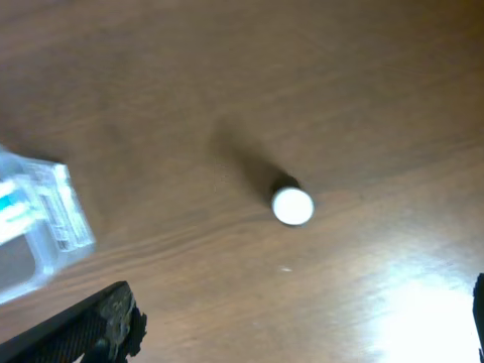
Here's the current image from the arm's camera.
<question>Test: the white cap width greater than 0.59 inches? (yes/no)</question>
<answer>Yes</answer>
